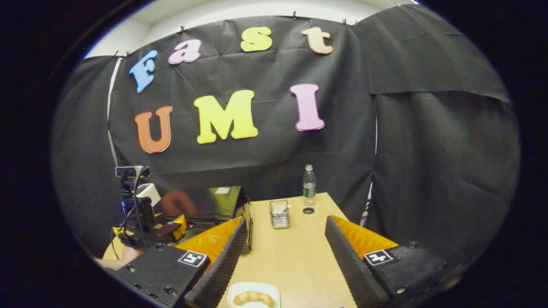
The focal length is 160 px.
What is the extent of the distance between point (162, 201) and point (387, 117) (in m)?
1.283

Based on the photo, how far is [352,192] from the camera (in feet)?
3.206

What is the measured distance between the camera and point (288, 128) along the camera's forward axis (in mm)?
870

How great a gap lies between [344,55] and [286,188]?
1.115 meters

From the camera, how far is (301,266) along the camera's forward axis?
0.376 meters

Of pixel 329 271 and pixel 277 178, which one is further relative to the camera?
pixel 277 178

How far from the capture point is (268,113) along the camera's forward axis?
2.834ft

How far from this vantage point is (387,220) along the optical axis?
0.789 metres

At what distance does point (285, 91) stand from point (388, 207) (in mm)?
1084

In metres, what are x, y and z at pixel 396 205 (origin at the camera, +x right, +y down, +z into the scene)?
(0.775, 0.370, 0.728)

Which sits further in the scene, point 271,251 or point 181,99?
point 181,99

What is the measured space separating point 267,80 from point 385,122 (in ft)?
2.584

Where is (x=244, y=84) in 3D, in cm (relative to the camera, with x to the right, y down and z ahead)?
(-17.7, -46.5, 83.5)

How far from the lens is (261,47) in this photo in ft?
2.594

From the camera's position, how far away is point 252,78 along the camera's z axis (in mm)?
833

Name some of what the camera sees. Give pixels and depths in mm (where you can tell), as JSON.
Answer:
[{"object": "small metal holder", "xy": [278, 214], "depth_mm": 592}, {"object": "white dish", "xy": [241, 307]}]

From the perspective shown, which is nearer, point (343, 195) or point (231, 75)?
point (231, 75)

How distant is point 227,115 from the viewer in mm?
852
